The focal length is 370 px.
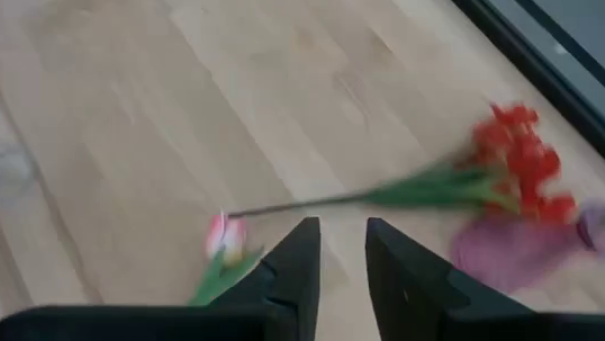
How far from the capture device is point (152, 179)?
1.155ft

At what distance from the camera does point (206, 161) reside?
1.183 ft

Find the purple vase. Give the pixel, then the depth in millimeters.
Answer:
(517, 249), 332 millimeters

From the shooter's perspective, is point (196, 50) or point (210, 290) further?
point (196, 50)

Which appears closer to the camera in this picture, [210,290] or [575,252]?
[210,290]

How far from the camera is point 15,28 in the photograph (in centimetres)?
39.9

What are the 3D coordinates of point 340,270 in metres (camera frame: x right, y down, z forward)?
(0.035, 0.092, 0.333)

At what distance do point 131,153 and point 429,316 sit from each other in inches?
13.98

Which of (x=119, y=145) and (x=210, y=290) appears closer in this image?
(x=210, y=290)

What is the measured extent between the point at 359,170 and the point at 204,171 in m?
0.153

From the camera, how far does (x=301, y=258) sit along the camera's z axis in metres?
0.076

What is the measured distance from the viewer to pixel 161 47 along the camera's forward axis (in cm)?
40.1

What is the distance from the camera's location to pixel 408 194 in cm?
34.3

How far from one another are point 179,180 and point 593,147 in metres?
0.438

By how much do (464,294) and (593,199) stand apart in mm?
410

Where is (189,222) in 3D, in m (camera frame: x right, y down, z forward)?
(-0.105, 0.048, 0.340)

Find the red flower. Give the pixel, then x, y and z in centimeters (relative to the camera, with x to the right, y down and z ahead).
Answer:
(517, 165), at (20.7, -0.4, 34.3)

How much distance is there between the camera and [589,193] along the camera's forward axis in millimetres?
368

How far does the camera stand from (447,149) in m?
0.377
